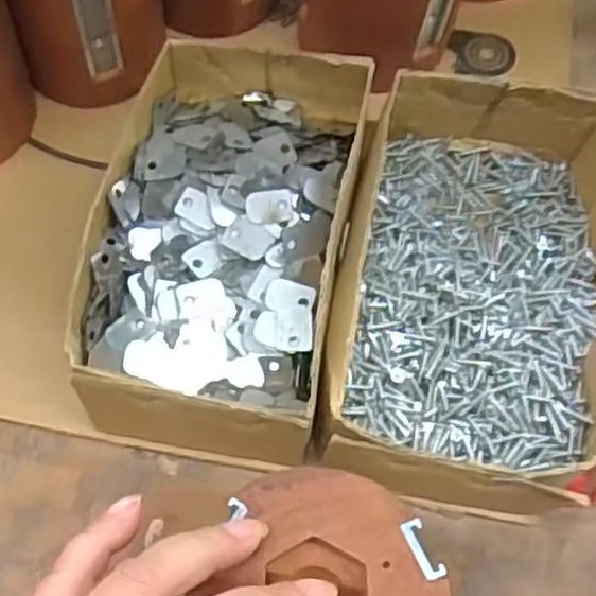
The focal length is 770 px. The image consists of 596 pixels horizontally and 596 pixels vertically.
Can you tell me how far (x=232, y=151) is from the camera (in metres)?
0.355

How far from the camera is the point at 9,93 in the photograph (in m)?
0.373

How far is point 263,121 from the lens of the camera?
0.376m

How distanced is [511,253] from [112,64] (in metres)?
0.215

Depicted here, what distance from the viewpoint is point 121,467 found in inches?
13.25

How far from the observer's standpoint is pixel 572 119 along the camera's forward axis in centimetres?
37.4

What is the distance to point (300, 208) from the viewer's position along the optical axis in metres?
0.343

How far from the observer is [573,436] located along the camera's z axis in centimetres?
30.1

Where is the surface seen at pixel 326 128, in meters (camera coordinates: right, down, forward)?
(0.012, -0.080, 0.382)

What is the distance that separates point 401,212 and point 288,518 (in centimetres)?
17.5

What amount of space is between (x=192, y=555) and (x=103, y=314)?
139 millimetres

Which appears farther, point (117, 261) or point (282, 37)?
point (282, 37)

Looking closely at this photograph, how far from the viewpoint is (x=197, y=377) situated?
12.36 inches

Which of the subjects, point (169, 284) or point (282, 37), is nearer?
point (169, 284)

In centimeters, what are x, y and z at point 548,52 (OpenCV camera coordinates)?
(13.1, -12.9, 45.0)

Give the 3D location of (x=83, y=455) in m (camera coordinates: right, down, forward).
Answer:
(-0.099, 0.072, 0.338)

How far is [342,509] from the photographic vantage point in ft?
0.784

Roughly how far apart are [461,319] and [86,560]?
0.624 feet

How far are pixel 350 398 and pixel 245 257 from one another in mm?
78

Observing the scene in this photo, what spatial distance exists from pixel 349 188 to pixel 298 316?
0.056 meters
